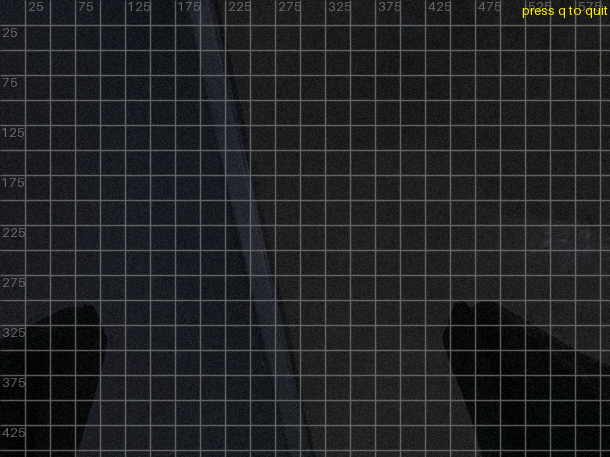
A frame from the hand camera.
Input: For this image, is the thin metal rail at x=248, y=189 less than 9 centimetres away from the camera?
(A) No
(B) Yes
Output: A
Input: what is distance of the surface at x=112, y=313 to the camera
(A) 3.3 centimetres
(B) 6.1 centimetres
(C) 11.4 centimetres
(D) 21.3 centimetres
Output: D
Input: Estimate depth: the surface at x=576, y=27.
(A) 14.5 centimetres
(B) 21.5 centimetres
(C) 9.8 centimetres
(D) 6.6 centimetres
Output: A
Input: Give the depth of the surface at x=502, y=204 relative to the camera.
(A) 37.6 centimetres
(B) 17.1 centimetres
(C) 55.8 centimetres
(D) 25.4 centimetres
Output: B
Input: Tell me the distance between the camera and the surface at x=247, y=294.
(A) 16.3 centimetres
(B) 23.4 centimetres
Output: B
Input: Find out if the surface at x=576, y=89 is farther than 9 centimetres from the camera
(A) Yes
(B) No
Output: A
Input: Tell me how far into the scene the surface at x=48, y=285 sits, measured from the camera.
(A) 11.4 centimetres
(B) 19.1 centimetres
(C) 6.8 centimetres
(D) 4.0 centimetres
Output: B
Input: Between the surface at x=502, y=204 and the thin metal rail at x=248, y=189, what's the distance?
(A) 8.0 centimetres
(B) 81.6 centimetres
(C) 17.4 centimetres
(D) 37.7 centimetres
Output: A
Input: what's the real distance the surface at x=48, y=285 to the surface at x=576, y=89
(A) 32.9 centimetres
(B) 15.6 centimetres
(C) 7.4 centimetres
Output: B
